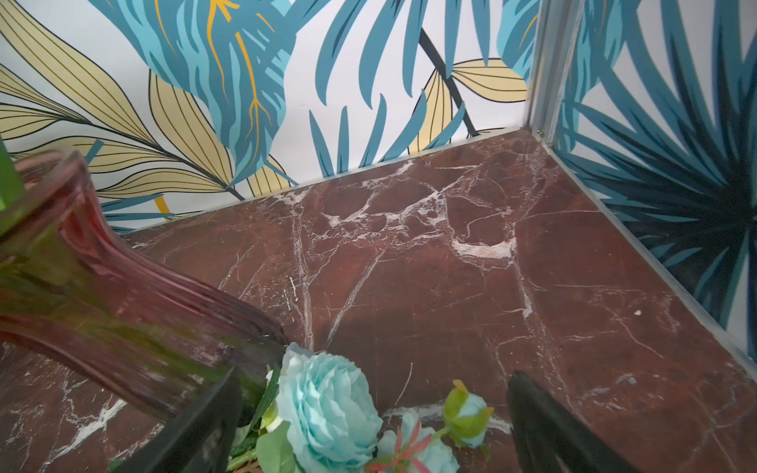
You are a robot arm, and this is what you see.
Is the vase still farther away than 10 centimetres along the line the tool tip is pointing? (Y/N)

N

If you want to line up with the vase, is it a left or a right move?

Left

